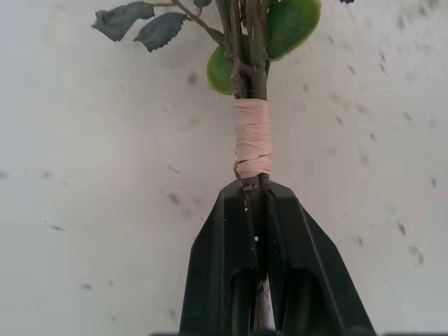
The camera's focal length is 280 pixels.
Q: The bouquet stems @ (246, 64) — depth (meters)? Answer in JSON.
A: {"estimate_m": 0.094}
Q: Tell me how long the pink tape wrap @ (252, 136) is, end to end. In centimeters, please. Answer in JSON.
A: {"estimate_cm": 2.6}
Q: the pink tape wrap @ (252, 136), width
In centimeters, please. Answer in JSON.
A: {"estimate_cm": 1.1}
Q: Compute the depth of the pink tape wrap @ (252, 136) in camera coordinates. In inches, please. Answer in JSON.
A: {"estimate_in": 3.7}
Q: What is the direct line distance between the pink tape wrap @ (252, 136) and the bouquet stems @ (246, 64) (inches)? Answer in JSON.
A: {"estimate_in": 1.0}
